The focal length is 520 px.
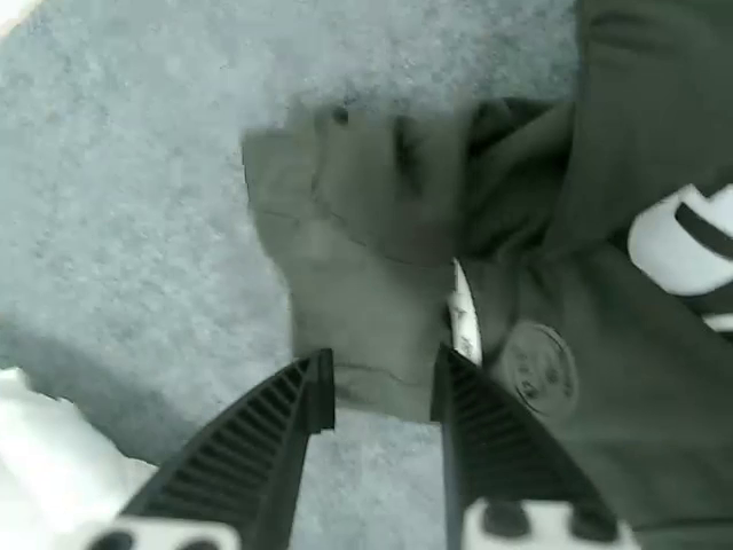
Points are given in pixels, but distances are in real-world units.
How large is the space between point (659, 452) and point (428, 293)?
10.4 centimetres

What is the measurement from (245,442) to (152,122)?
0.716 ft

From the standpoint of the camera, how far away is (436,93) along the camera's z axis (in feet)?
0.722

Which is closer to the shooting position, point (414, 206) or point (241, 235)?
point (414, 206)

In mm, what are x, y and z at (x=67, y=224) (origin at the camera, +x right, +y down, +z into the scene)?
(-162, -28, 282)

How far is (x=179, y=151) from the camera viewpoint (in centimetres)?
26.0

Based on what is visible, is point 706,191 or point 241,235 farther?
point 241,235

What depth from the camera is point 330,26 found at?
0.774 feet

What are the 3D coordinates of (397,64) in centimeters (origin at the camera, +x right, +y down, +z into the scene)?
(1.4, -9.2, 22.5)

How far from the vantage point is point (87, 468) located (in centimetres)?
22.7

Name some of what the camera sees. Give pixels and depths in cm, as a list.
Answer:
- sleeve (344,285): 20.4 cm

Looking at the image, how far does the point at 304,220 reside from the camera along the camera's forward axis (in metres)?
0.211

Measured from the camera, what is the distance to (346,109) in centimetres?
23.2

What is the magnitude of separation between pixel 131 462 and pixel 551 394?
19.9cm

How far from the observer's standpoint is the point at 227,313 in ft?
0.817

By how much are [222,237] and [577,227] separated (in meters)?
0.159

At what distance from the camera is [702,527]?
189mm
